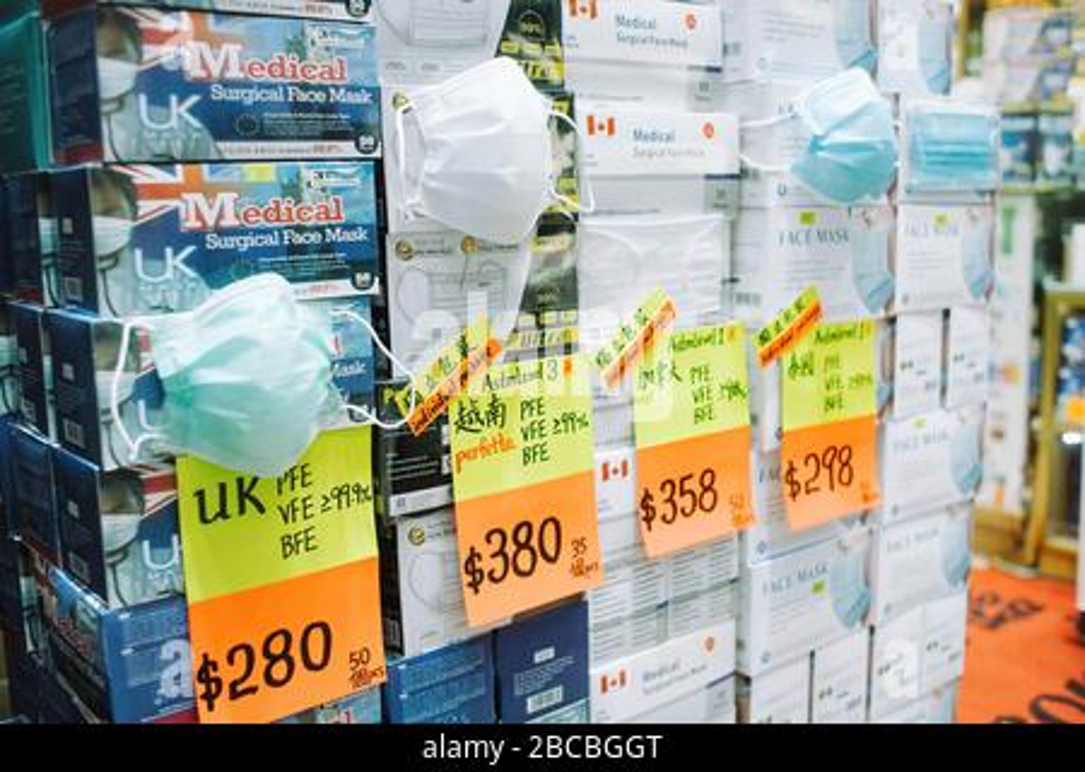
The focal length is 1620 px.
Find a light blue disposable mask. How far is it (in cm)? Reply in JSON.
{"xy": [242, 377], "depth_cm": 91.4}
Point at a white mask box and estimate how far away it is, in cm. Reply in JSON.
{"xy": [813, 261], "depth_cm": 127.2}
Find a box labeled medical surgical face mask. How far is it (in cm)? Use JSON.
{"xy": [145, 387], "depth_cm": 93.8}
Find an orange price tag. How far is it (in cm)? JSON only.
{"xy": [288, 645], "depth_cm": 101.2}
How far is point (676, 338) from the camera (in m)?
1.20
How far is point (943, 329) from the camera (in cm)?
140.9
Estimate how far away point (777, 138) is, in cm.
122.9
